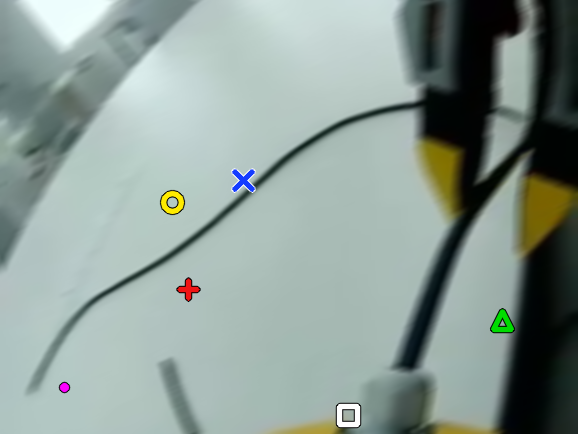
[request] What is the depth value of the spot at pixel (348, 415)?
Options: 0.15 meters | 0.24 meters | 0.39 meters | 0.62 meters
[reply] 0.24 meters
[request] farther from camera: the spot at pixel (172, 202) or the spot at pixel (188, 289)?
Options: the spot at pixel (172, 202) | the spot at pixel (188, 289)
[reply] the spot at pixel (172, 202)
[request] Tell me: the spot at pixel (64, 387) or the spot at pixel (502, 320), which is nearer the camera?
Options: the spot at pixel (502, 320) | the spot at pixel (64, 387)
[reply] the spot at pixel (502, 320)
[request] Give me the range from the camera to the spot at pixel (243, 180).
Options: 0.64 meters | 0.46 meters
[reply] 0.46 meters
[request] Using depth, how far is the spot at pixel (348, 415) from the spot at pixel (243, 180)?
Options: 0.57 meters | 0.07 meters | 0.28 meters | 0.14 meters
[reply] 0.28 meters
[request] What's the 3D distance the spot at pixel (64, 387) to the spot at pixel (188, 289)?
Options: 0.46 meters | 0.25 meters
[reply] 0.25 meters
